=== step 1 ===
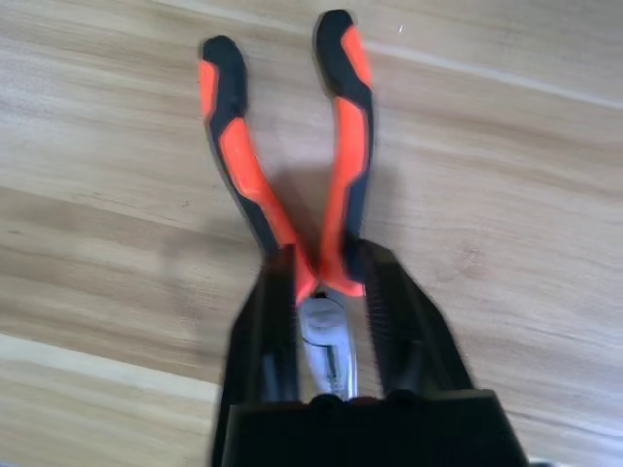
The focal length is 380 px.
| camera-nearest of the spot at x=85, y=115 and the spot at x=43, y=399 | the spot at x=85, y=115 |
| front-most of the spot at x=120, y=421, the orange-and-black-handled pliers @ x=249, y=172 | the orange-and-black-handled pliers @ x=249, y=172 |
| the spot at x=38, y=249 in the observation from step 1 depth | 16 cm |
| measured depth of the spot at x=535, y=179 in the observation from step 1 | 14 cm |
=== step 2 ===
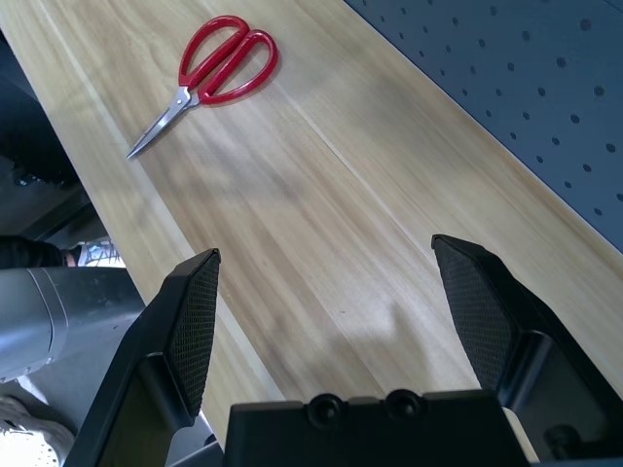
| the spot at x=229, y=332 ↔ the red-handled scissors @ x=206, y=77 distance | 23 cm |
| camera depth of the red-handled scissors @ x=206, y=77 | 35 cm |
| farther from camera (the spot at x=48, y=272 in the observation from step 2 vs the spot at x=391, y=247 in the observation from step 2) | the spot at x=48, y=272 in the observation from step 2 |
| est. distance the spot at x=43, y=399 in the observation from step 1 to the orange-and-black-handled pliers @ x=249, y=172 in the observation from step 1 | 14 cm |
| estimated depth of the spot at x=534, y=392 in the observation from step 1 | 16 cm |
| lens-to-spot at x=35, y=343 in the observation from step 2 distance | 34 cm |
